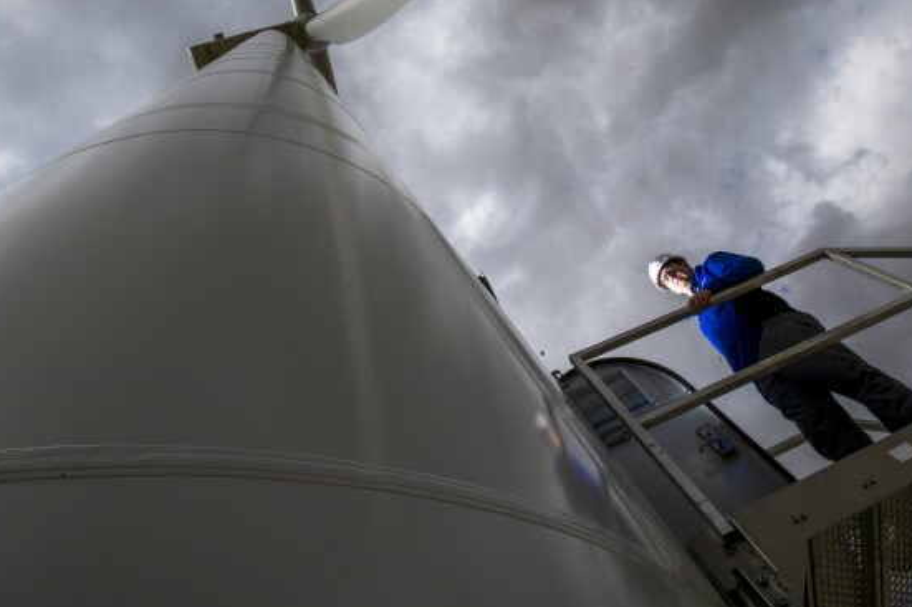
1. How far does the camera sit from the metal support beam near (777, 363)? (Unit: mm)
The camera sees the metal support beam near (777, 363) at a depth of 2259 mm.
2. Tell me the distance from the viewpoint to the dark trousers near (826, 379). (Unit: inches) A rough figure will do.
The camera sees the dark trousers near (826, 379) at a depth of 110 in.
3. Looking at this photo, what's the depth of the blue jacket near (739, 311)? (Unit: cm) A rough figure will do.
The blue jacket near (739, 311) lies at roughly 350 cm from the camera.
